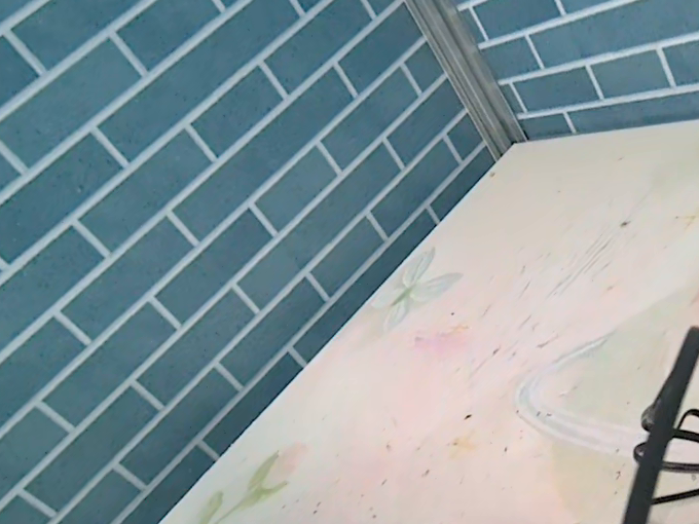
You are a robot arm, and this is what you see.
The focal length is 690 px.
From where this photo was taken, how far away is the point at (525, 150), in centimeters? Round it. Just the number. 76
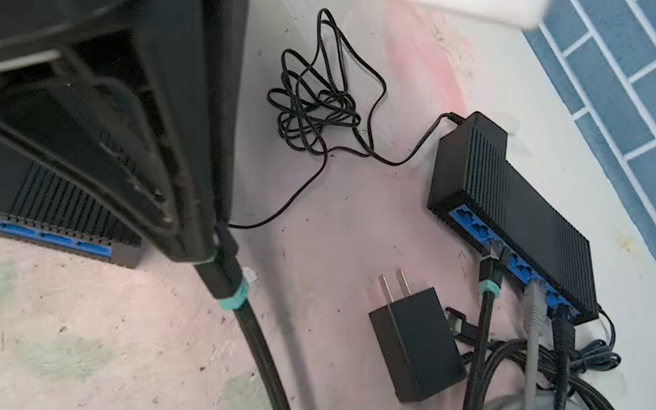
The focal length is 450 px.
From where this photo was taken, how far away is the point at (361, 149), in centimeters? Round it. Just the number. 32
